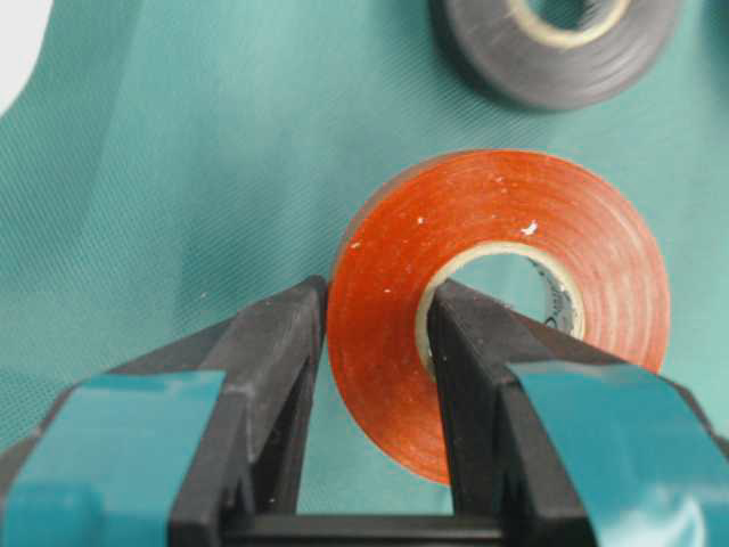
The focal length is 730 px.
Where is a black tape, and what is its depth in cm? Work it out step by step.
Pixel: (542, 74)
Endpoints: (449, 54), (657, 54)
Span in the image = 657 - 449 = 208 px
Real span ≈ 5.8 cm
Distance = focal length · real span / span in the image = 730 · 5.8 / 208 = 20.4 cm
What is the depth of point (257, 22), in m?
0.195
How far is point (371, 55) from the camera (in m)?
0.203
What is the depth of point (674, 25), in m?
0.201
